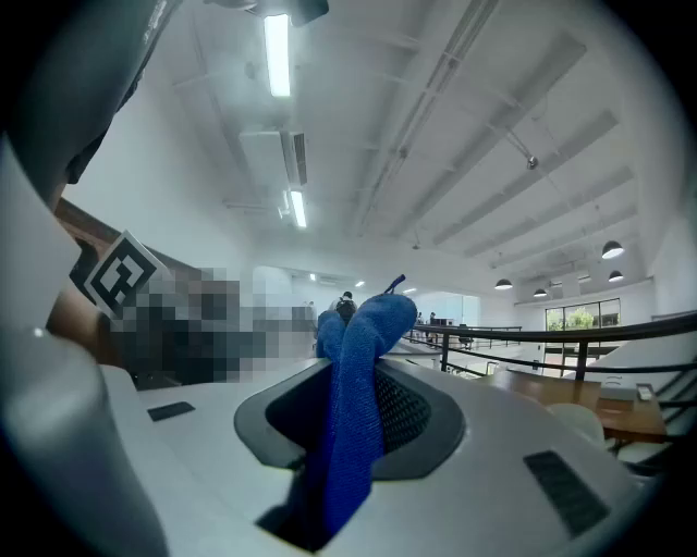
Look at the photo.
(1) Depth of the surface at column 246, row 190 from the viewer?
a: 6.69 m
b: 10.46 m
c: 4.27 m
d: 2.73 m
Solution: d
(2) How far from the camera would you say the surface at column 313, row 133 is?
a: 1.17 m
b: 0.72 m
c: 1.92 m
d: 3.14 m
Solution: c
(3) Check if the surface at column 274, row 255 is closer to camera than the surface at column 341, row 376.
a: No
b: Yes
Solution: a
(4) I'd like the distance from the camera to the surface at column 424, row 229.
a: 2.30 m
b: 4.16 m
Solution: b
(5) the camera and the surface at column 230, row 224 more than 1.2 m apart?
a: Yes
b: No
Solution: a
